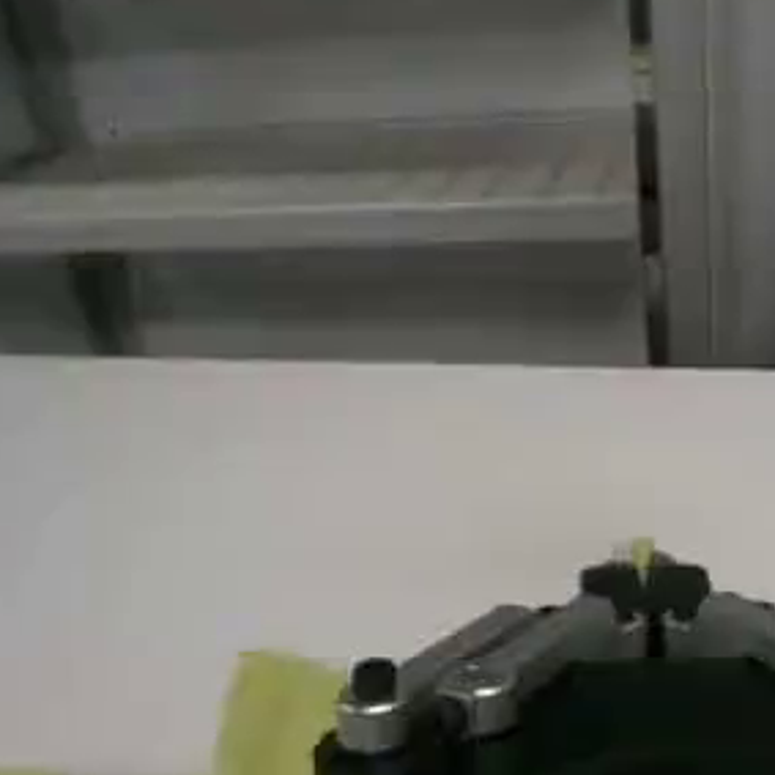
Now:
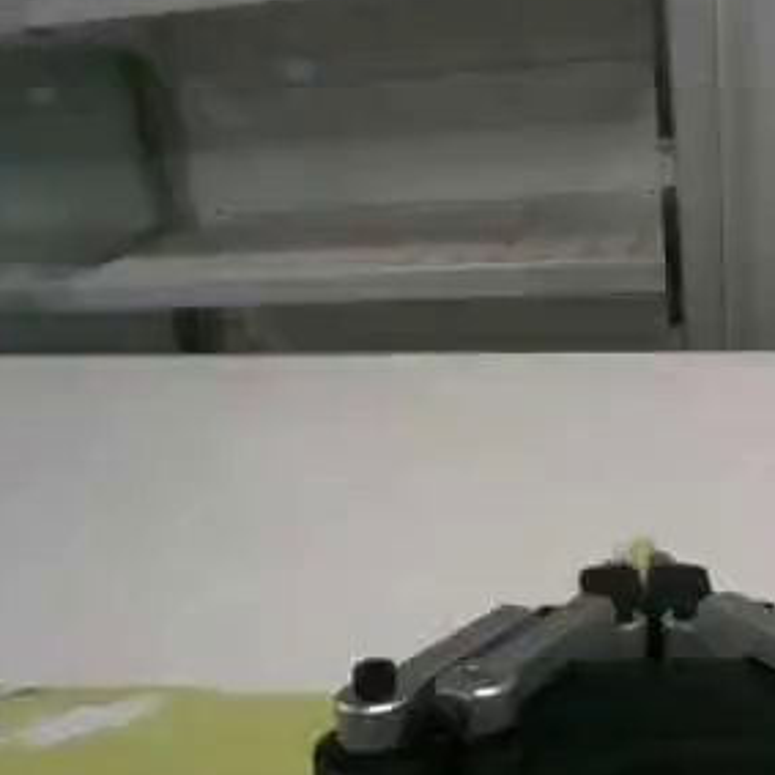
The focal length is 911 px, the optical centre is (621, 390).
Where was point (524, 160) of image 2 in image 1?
[473, 70]
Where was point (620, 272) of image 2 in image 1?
[586, 213]
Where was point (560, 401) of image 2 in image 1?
[486, 455]
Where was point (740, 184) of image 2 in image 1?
[727, 101]
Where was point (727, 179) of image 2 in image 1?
[712, 95]
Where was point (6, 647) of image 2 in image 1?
out of view
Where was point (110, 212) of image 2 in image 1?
out of view
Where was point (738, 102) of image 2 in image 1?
[726, 2]
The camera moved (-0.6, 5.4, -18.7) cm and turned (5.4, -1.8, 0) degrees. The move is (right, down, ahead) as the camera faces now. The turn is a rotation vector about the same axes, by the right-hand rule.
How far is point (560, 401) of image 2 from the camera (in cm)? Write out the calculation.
Same point in image 1: (486, 455)
Lens distortion: small
Corrected for the turn = (486, 455) rotated by (-5.4, 1.8, 0) degrees = (514, 542)
Shift in y = 542 − 401 = 141 px
Pixels from centre = 542 − 390 = 152 px
Depth = (focal length × move down − pixels from centre × move ahead) / shift = (911 × 5.4 − 152 × (-18.7)) / 141 = (4919.4 − (-2842.4)) / 141 = 7761.8 / 141 = 55.0 cm
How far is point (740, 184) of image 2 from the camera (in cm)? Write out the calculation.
Same point in image 1: (727, 101)
Lens distortion: small
Corrected for the turn = (727, 101) rotated by (-5.4, 1.8, 0) degrees = (753, 192)
Shift in x = 753 − 740 = 13 px
Pixels from centre = 753 − 621 = 132 px
Depth = (focal length × move right − pixels from centre × move ahead) / shift = (911 × (-0.6) − 132 × (-18.7)) / 13 = (-546.6 − (-2468.4)) / 13 = 1921.8 / 13 = 147.8 cm
